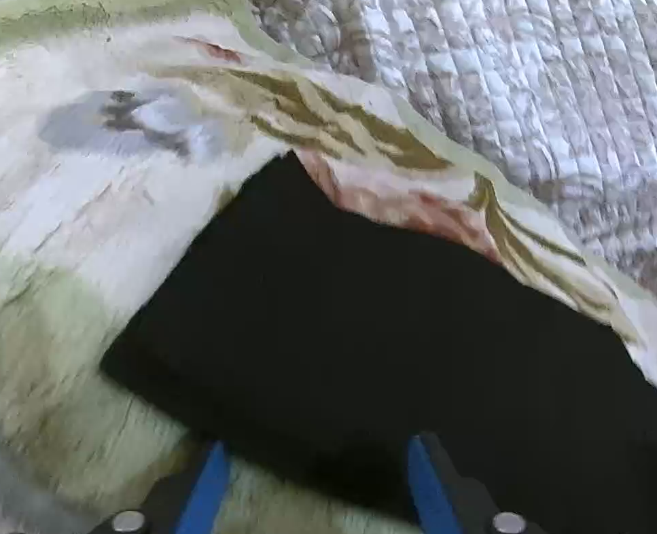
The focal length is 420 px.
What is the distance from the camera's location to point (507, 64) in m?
0.46

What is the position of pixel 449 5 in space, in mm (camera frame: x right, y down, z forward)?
(151, -335, 437)

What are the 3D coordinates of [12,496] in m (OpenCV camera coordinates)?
(-0.077, 0.052, 0.068)

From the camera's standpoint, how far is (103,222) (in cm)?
12.7

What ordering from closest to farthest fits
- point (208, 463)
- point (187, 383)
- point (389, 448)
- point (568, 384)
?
point (208, 463)
point (187, 383)
point (389, 448)
point (568, 384)

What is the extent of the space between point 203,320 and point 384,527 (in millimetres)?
90

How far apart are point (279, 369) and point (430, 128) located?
40.3 centimetres

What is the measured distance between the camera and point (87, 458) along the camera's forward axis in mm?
85

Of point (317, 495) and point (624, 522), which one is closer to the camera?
point (317, 495)

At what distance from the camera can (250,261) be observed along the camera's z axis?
160 mm

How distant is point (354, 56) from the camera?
47.1 centimetres

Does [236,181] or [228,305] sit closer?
[228,305]

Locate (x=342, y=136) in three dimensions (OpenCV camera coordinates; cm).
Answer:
(1.1, -10.0, 30.8)

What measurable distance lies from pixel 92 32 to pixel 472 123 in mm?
434

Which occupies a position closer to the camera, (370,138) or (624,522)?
(624,522)

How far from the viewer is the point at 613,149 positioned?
46.8cm

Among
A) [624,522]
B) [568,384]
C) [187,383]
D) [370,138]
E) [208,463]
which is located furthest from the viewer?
[370,138]

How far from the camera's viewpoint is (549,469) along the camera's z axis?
163 millimetres

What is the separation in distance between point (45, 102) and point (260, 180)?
12.4 cm

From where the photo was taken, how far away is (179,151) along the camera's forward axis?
0.17 m

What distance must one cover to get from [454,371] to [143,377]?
0.435 feet

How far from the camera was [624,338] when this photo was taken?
34.2 cm

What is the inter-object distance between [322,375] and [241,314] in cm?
3.5
